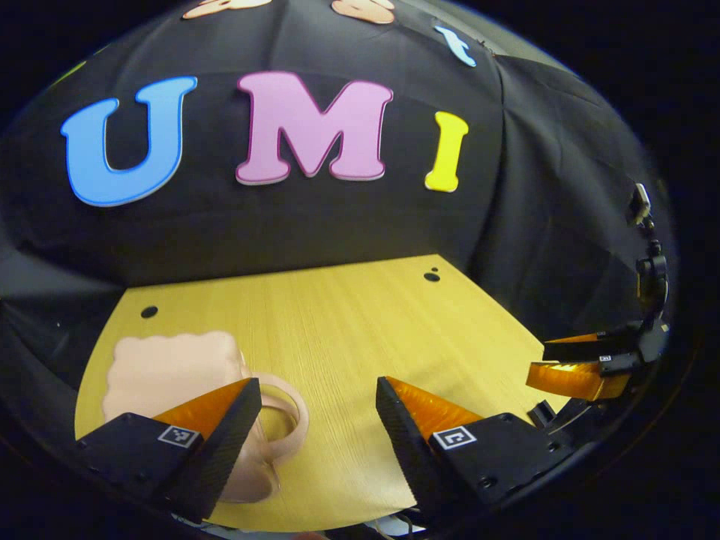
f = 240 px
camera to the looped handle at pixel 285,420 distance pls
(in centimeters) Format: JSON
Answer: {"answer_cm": 27.4}
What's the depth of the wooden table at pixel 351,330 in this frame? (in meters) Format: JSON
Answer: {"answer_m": 0.492}
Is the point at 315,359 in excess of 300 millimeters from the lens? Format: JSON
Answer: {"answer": true}
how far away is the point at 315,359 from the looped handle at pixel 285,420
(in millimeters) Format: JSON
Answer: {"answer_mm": 151}
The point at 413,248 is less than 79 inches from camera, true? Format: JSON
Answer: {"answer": true}
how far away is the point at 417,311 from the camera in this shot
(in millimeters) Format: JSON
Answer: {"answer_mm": 571}
